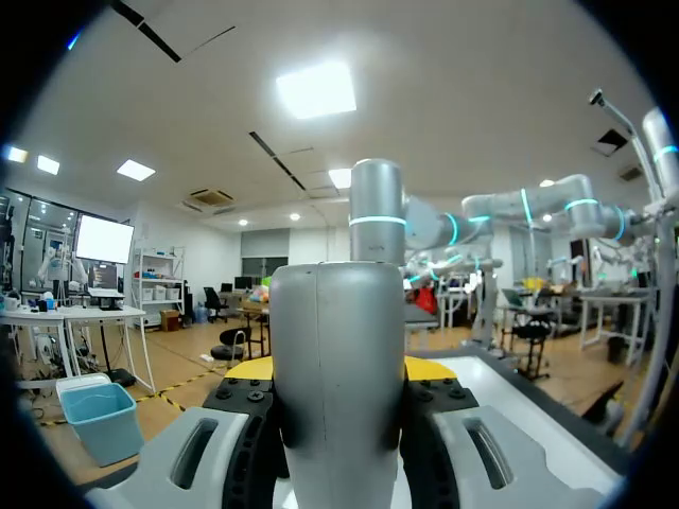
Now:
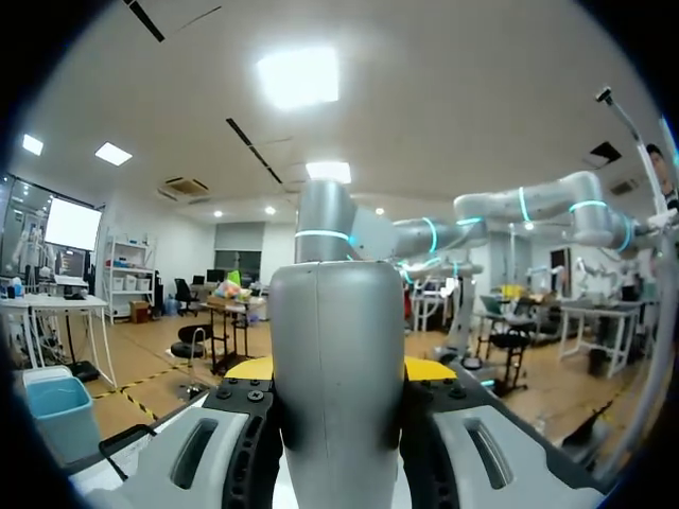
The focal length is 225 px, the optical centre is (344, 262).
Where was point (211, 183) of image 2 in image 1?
[236, 194]
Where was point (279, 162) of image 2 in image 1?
[302, 171]
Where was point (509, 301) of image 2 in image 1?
[531, 294]
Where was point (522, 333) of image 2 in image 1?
[544, 324]
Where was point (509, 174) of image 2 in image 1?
[523, 168]
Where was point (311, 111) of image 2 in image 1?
[330, 122]
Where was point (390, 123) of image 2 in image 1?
[406, 128]
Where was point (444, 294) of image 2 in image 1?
[468, 290]
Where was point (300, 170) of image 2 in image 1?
[323, 177]
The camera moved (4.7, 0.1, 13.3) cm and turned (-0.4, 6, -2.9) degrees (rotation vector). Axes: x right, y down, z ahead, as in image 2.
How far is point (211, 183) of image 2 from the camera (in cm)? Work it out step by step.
In image 1: (236, 194)
Lens distortion: too large to triangulate
Depth by eye ≈ 323.2 cm
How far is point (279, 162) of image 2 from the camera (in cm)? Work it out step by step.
In image 1: (302, 171)
Lens distortion: too large to triangulate
Depth by eye ≈ 280.4 cm
